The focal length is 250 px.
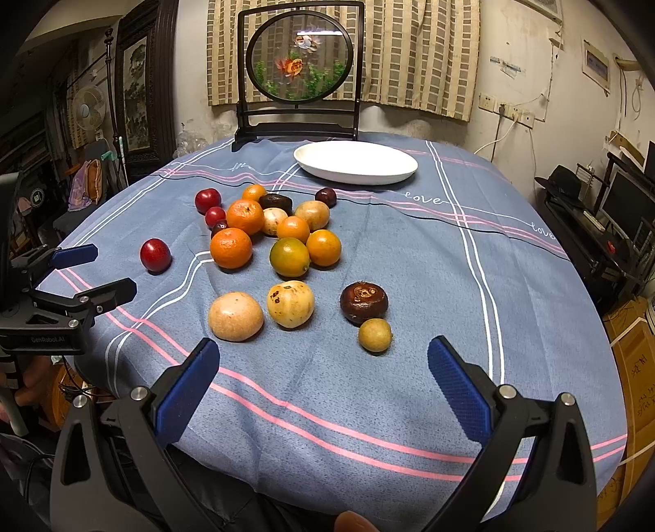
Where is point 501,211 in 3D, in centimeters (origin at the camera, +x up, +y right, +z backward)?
(10.2, 32.5, -37.1)

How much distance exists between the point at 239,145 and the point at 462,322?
27.86 inches

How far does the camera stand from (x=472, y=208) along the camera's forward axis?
1.228ft

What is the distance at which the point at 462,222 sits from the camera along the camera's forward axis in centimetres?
33.7

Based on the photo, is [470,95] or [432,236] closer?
[432,236]

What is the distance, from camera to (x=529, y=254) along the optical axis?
280 mm

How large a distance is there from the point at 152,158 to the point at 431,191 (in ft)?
5.70

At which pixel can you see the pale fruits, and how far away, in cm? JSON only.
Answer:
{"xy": [236, 316], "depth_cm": 17.9}

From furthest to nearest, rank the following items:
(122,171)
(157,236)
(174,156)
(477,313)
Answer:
(122,171)
(174,156)
(157,236)
(477,313)

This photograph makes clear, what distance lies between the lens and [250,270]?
26.0 cm

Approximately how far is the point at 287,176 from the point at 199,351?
16.35 inches

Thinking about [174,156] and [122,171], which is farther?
[122,171]

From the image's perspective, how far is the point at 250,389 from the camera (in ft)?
0.46

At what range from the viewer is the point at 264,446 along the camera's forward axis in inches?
4.53

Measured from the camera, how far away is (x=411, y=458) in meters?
0.11

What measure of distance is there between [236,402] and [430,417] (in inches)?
5.05

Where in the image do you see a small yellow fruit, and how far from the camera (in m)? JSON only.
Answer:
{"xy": [375, 334], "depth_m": 0.180}

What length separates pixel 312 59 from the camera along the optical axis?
0.50 m

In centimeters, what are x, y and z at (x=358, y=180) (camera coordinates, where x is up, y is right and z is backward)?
(14.4, 5.6, -39.8)
